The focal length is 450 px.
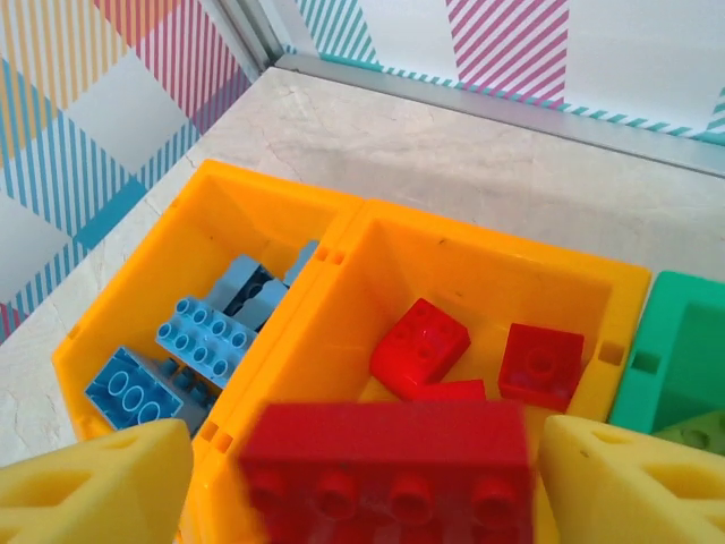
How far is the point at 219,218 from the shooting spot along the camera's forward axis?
27.9 cm

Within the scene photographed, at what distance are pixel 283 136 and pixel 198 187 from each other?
0.148 m

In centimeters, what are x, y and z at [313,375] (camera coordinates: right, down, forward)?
(-2.0, 4.5, 19.8)

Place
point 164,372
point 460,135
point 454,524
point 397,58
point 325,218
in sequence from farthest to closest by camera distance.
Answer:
point 397,58 > point 460,135 > point 164,372 > point 325,218 > point 454,524

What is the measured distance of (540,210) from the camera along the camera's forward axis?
267 millimetres

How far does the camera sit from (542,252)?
0.168 m

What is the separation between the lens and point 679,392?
0.186 metres

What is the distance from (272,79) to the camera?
443 millimetres

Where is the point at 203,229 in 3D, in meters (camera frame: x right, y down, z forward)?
(-0.095, -0.027, 0.273)

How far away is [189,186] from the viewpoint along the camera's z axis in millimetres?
264

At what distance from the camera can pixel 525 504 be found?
0.293 ft

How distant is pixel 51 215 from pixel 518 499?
1.581 feet

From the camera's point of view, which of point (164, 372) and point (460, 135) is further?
point (460, 135)

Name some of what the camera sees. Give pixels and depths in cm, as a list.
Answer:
- blurred studded red brick (385,453): 9.6 cm

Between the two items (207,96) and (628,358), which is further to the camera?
(207,96)

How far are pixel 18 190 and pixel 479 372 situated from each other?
42.5 cm

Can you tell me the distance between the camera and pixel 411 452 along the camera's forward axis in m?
0.095

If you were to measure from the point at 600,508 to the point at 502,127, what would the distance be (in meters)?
0.284
